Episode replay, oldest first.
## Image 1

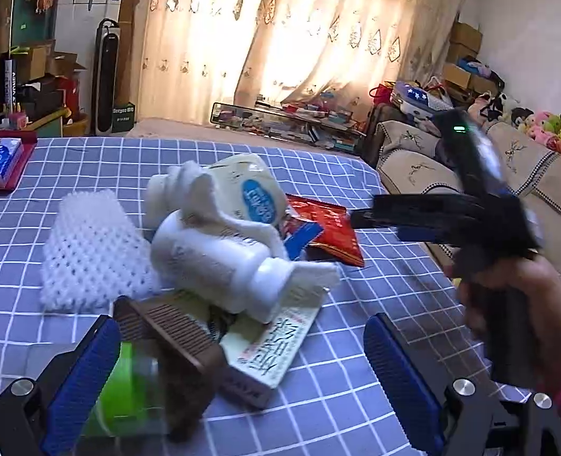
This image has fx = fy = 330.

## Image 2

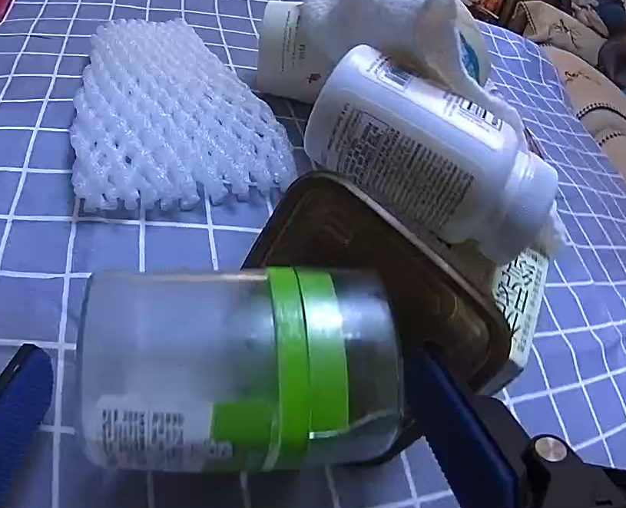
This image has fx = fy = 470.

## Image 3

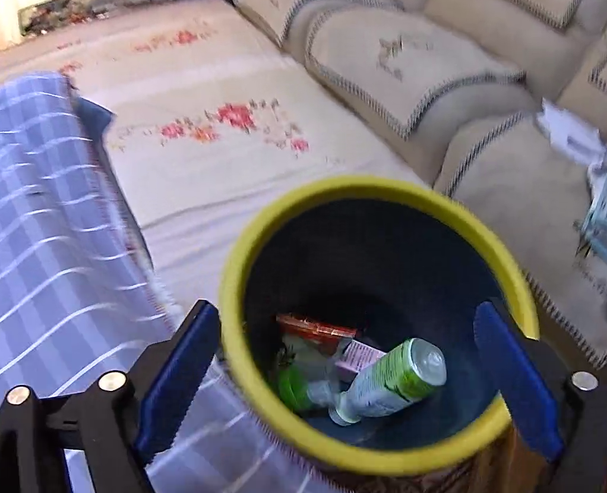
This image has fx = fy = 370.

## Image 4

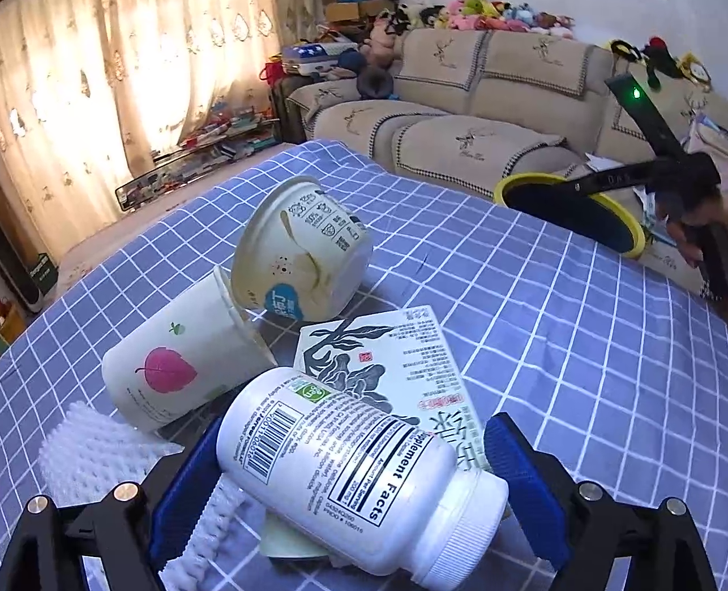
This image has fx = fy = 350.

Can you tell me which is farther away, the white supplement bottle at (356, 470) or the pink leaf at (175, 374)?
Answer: pink leaf
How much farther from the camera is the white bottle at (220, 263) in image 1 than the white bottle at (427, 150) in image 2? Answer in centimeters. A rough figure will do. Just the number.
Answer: 4
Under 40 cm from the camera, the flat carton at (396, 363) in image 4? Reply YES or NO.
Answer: YES
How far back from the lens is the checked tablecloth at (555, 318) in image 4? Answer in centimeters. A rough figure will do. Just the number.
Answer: 21
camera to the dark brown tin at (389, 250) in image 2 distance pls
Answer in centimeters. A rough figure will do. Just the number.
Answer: 11
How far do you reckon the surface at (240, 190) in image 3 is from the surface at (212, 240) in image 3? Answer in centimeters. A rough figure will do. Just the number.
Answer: 17
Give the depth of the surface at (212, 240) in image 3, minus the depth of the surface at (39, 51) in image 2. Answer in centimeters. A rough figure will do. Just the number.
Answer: 59
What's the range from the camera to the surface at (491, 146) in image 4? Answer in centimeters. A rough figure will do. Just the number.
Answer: 117
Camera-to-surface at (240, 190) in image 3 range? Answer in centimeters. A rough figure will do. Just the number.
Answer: 92
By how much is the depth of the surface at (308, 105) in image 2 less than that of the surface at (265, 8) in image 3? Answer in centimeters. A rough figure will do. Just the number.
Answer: 111
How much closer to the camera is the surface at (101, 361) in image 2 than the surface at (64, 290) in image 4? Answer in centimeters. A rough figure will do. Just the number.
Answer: 126
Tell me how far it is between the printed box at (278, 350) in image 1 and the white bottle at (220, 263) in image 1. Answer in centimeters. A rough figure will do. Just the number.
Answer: 6
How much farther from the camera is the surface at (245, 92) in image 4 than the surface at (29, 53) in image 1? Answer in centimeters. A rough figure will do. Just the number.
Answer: 108
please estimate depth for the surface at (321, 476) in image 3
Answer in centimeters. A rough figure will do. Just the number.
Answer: 18
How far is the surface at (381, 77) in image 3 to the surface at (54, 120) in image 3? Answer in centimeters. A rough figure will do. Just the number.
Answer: 93
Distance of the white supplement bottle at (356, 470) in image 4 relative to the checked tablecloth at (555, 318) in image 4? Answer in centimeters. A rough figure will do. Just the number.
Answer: 19
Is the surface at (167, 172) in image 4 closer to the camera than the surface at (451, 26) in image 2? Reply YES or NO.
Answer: NO
